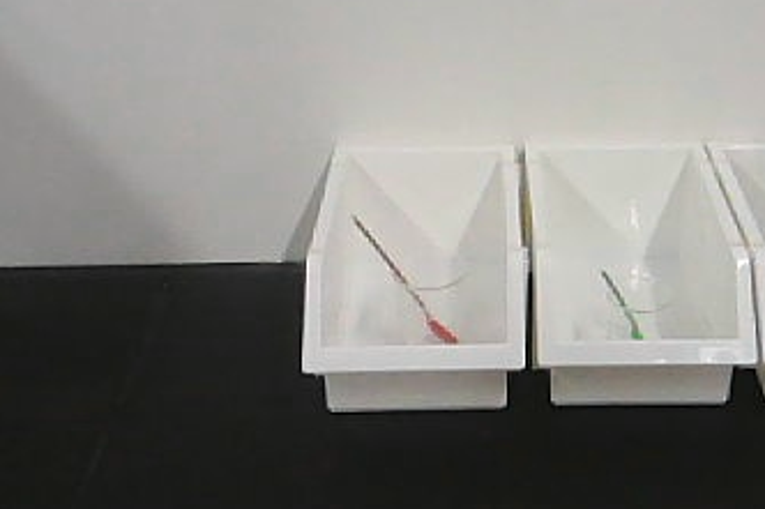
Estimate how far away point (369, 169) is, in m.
0.966
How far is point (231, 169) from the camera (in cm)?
97.0
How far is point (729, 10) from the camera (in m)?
0.928
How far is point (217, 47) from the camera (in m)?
0.925
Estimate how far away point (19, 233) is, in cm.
100.0
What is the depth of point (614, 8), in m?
0.926
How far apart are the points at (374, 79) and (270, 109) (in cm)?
9.1
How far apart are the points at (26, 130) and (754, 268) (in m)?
0.613
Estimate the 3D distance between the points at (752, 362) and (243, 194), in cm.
45.6
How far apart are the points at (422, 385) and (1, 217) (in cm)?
44.1
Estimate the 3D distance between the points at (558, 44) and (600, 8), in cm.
4.6
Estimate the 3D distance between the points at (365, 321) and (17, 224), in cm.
33.2
